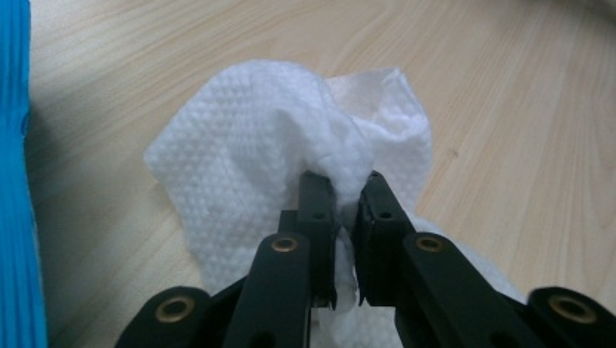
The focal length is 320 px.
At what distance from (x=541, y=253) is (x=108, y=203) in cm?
17.7

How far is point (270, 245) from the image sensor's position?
0.067 m

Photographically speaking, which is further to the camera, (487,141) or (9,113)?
(487,141)

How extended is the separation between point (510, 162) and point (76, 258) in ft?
0.631

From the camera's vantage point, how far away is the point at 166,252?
10.8cm

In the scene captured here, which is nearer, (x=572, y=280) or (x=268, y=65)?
(x=268, y=65)

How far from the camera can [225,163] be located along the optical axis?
0.098 meters

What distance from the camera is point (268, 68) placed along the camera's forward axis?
95mm

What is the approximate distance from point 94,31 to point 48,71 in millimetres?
29

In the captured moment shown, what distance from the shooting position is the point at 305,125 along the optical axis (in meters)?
0.086

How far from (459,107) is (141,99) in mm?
160

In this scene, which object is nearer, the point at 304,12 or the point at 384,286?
the point at 384,286

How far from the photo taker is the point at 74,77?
0.131 m

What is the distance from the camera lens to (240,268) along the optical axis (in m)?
0.093

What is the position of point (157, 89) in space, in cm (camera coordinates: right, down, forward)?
(-6.5, -3.6, 13.8)

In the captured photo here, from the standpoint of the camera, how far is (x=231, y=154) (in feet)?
0.318

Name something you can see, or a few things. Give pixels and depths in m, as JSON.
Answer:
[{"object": "crumpled white wet wipe", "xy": [261, 144], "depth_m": 0.091}]

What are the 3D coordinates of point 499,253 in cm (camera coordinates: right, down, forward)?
(8.2, 3.4, 13.7)
